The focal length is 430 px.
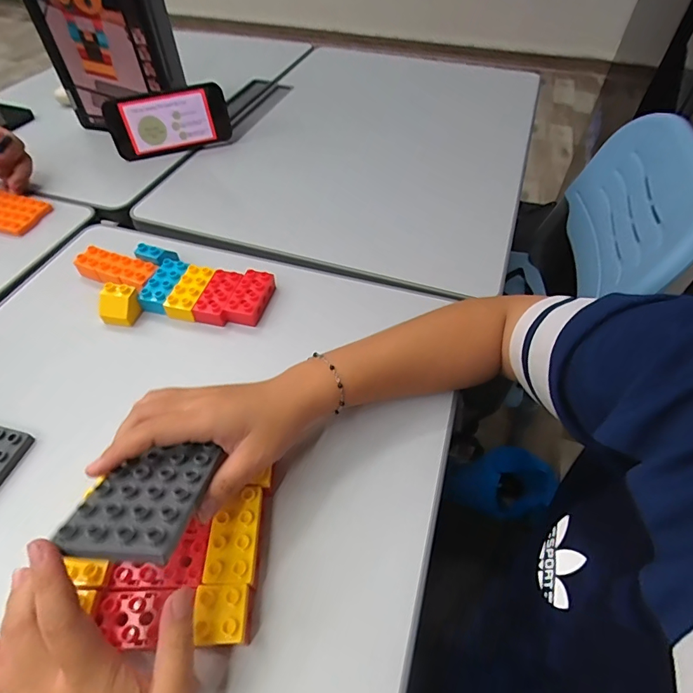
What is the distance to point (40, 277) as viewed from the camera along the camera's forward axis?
19.92 inches

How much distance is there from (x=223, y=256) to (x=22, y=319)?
0.222m

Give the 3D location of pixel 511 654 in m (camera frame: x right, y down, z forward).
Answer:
(0.110, 0.206, 0.289)

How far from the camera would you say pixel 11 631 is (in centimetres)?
22.3

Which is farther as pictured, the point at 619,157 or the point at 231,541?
the point at 619,157

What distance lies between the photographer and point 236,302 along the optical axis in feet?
1.480

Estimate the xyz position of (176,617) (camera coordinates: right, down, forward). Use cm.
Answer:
(-9.4, 14.9, 23.9)

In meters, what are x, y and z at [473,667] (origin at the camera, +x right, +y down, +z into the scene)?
(0.099, 0.252, 0.340)

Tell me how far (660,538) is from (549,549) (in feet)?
0.271

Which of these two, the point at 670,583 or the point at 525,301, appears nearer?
the point at 670,583

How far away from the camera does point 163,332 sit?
1.475ft

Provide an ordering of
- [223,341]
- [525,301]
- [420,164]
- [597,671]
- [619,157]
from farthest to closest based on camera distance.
[420,164] → [619,157] → [223,341] → [525,301] → [597,671]

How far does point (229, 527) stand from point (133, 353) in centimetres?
22.3

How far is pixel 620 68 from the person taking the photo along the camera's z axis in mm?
1654

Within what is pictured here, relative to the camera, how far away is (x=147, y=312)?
1.528ft

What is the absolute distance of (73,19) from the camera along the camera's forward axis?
59.2cm

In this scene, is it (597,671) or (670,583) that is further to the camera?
(597,671)

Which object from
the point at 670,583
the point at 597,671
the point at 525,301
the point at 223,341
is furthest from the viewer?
the point at 223,341

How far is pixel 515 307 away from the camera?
0.371 m

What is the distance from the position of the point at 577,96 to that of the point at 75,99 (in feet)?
5.858

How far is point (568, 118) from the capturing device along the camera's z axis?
1.748m

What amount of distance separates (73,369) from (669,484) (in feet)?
1.552

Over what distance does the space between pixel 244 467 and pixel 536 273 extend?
80.3 centimetres
